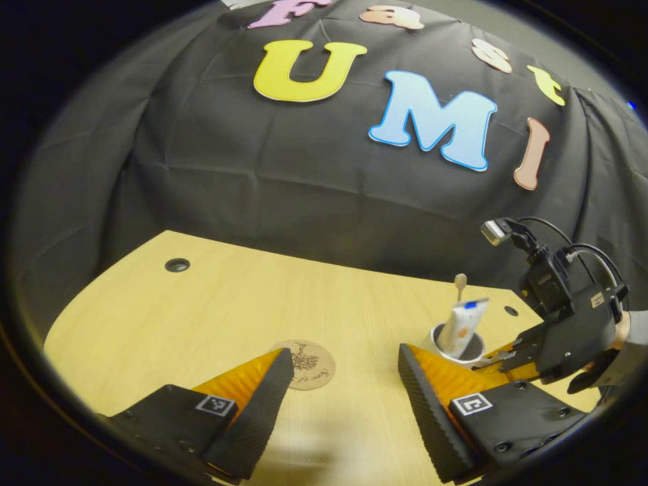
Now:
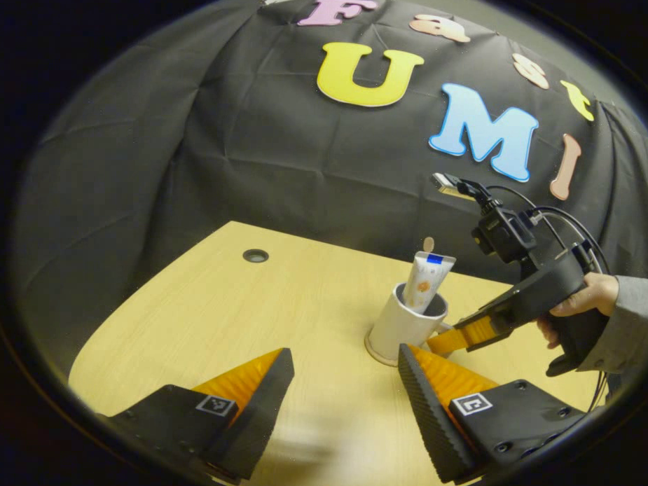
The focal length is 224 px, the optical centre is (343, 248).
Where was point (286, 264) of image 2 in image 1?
[208, 272]
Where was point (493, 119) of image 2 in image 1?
[443, 104]
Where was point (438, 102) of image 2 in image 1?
[381, 91]
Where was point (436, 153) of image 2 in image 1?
[376, 144]
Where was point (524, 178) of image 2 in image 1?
[481, 166]
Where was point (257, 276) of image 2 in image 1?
[179, 285]
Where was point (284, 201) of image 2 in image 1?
[219, 207]
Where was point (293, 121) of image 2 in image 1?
[227, 124]
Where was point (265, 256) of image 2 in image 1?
[187, 265]
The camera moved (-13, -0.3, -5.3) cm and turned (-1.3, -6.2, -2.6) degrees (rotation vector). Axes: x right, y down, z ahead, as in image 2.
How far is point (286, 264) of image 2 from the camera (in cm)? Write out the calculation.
Match in image 1: (208, 272)
Lens distortion: too large to triangulate
Depth ~ 51.5 cm
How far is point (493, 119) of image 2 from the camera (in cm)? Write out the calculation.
Match in image 1: (443, 104)
Lens distortion: too large to triangulate
Depth ~ 57.2 cm
